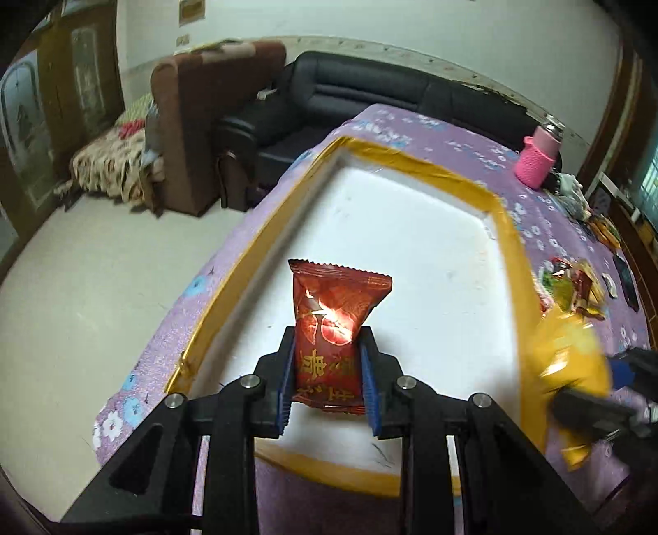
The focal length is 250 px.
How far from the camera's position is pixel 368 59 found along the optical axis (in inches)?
43.41

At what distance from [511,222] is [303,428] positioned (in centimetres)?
28.7

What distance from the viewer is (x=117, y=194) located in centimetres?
122.7

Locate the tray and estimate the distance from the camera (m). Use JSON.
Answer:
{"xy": [508, 264], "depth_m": 0.221}

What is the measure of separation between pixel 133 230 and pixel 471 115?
2.097m

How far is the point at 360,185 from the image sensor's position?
278mm

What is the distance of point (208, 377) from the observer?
0.417ft

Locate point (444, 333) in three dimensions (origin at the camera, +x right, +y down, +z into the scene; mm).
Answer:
(91, 48, 176)

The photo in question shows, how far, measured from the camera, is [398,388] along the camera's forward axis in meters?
0.073

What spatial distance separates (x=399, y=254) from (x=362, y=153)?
145 mm

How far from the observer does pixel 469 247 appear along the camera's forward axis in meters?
0.245

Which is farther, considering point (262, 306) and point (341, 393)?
point (262, 306)

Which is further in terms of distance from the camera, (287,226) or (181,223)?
(181,223)

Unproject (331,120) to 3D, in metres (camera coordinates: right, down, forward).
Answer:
(0.029, -0.839, 1.231)

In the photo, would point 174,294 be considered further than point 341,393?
Yes

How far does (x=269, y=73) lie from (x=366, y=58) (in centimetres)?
59.5

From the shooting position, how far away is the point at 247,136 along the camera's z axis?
1005 mm

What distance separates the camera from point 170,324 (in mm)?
154

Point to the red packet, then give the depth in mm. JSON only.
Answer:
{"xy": [333, 329], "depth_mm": 97}
